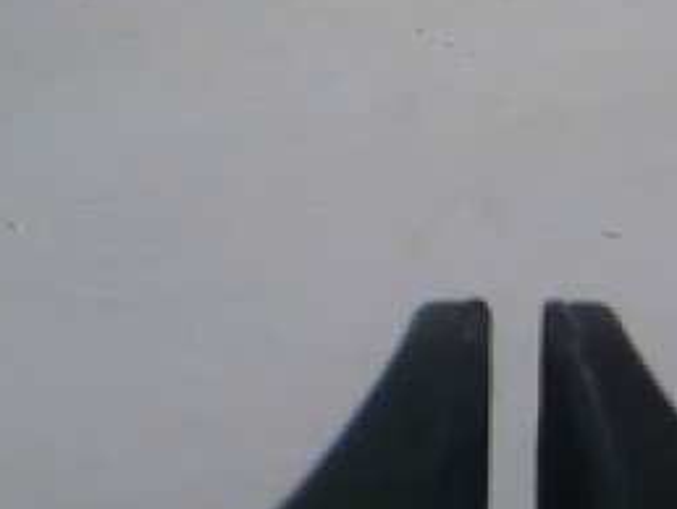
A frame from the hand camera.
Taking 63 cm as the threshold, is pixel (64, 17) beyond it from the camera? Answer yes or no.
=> no
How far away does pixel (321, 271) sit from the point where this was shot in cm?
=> approximately 34.2 cm
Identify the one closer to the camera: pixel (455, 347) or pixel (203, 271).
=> pixel (455, 347)
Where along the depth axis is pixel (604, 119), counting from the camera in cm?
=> approximately 31.4 cm
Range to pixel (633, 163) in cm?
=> approximately 31.4 cm
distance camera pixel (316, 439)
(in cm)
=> approximately 35.1 cm
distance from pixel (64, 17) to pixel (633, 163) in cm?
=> approximately 15.5 cm
